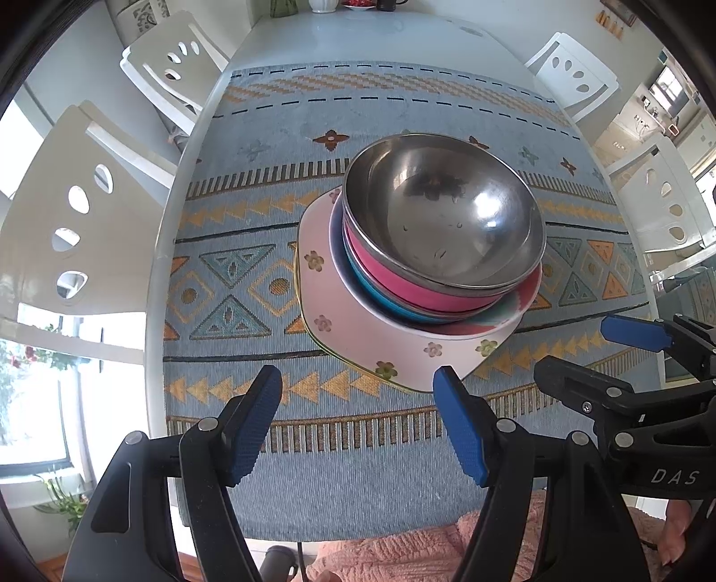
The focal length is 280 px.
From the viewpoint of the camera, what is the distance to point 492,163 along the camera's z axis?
0.152 m

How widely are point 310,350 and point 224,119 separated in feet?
1.179

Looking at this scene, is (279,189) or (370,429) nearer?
(370,429)

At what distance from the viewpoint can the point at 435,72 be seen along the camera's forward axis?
1.194 ft

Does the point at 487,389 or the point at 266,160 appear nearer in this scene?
the point at 487,389

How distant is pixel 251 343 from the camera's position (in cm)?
23.3

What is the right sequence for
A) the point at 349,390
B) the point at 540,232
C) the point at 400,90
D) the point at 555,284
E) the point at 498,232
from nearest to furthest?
the point at 540,232 < the point at 498,232 < the point at 349,390 < the point at 555,284 < the point at 400,90

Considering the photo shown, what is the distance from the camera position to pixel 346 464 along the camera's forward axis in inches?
8.18

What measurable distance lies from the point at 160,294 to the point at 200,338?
74 mm

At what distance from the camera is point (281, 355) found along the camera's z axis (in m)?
0.231

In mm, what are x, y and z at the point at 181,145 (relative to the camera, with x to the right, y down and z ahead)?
(-763, -676, 889)

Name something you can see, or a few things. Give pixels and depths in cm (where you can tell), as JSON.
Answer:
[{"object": "blue patterned cloth", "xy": [358, 483], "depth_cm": 20.3}, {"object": "pink square plate", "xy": [358, 323], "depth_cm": 19.2}, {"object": "pink bowl", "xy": [392, 278], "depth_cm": 12.9}, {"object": "steel bowl", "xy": [447, 215], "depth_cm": 17.3}, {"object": "white oval table", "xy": [286, 40]}]

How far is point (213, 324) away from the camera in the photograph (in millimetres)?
235

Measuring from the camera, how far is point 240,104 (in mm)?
322

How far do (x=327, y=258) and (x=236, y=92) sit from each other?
390 mm

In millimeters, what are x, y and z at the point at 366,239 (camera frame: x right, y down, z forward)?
(5, -26, 119)

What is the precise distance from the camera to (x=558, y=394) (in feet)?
0.304

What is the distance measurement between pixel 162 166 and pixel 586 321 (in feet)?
2.291
